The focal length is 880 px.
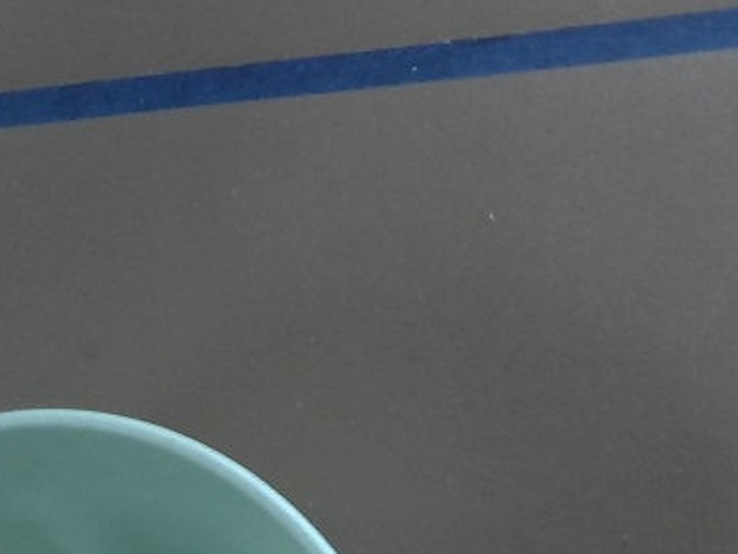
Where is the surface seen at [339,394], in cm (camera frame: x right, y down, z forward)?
(-0.7, 2.8, 20.6)

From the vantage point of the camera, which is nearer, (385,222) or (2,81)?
(385,222)

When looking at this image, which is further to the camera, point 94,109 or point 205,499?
point 94,109

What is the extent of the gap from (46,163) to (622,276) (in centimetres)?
14.6

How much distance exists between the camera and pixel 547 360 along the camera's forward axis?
20.0 centimetres

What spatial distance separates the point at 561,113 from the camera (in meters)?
0.21

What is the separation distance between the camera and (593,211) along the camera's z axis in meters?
0.20

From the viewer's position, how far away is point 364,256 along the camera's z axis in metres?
0.21

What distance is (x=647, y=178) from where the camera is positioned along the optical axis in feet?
0.67

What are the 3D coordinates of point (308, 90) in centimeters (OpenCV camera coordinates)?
(-1.5, -4.6, 22.2)

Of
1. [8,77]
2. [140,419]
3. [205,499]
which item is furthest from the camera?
[8,77]

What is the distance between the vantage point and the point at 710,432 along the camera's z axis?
0.19m

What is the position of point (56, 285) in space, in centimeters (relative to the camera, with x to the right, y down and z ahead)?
(-7.9, 0.2, 22.2)

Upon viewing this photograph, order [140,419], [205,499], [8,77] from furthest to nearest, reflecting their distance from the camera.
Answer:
[8,77] > [140,419] > [205,499]

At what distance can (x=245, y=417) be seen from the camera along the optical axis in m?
0.21

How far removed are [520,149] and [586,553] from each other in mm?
93

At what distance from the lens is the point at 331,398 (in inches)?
8.10

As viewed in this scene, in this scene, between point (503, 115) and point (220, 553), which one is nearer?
point (220, 553)

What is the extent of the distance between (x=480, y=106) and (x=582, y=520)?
0.324 feet

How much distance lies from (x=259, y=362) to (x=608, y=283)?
83mm

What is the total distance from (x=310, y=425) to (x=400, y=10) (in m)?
0.10

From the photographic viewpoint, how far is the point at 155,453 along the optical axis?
17.9cm

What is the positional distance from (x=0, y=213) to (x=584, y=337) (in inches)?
5.89
